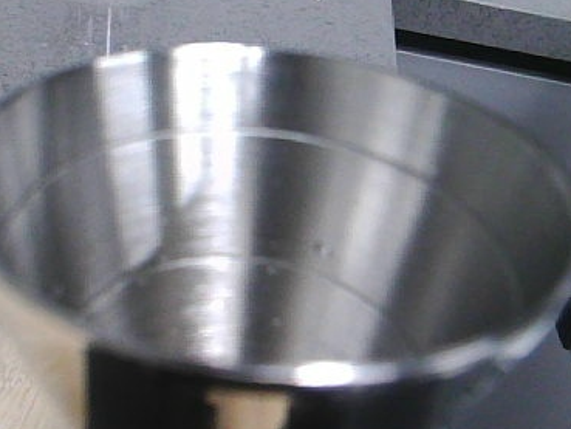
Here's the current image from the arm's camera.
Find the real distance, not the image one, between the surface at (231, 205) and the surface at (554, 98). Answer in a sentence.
The distance of the surface at (231, 205) from the surface at (554, 98) is about 73.3 centimeters.
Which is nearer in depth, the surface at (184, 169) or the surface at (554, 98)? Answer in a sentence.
Of the surface at (554, 98) and the surface at (184, 169), the one nearer the lens is the surface at (184, 169).
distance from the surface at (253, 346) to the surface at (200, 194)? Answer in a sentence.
In the real scene, the surface at (253, 346) and the surface at (200, 194) are separated by 2.7 centimeters, point to point.
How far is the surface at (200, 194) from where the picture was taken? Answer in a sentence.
Seen from the camera, the surface at (200, 194) lies at a depth of 11.5 centimeters.
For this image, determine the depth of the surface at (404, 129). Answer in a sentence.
The surface at (404, 129) lies at roughly 10.6 centimeters from the camera.
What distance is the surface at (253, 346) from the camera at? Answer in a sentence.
The distance between the lens and the surface at (253, 346) is 12.3 centimeters.
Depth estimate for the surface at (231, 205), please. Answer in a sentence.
Seen from the camera, the surface at (231, 205) lies at a depth of 11.7 centimeters.
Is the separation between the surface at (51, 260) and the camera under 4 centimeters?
no
